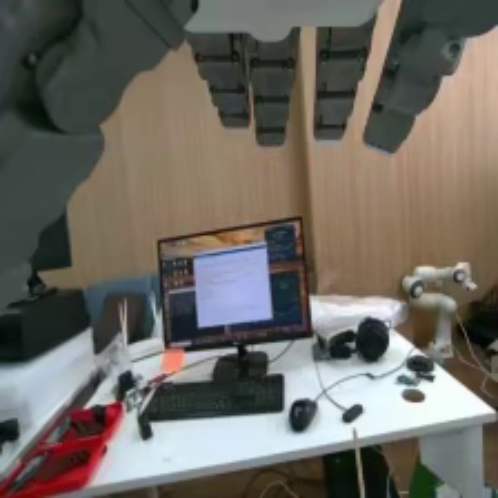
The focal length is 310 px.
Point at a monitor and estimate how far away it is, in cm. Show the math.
Location: (236, 287)
Edge pixels: (162, 302), (308, 290)
Span in the image = sqrt((308 - 162)^2 + (302 - 290)^2) = 146 px
Real span ≈ 52.5 cm
Distance from the camera = focal length * real span / span in the image = 310 * 52.5 / 146 = 111.5 cm
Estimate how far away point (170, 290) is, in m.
1.11
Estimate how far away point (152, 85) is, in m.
2.60
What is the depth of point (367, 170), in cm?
254.0
